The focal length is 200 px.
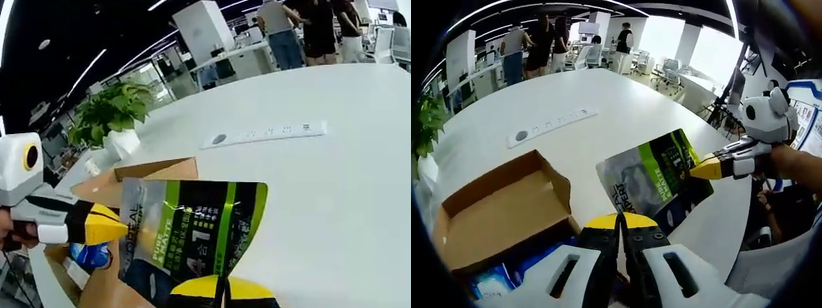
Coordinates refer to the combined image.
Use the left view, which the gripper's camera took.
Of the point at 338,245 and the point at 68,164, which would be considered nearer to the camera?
the point at 338,245

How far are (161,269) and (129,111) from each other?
2.118ft

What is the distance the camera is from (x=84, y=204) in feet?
0.596

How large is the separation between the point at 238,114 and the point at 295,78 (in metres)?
0.313

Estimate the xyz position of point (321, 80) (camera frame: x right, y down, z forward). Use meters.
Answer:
(0.388, -0.270, 0.557)

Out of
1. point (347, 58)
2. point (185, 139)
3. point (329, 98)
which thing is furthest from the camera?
point (347, 58)

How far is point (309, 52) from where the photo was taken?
1931 mm

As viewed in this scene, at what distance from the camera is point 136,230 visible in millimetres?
167

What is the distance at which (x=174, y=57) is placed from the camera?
5607mm

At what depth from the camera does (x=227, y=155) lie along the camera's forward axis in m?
0.410

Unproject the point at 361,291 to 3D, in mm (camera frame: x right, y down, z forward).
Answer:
(149, 124, 106)

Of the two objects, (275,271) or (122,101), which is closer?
(275,271)

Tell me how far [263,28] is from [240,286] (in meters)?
2.835

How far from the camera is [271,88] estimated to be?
2.168ft

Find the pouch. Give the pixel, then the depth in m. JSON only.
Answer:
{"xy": [191, 234], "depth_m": 0.130}

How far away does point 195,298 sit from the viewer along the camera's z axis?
2.76 inches

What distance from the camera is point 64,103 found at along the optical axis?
5.263 metres

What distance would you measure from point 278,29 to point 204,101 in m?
2.022
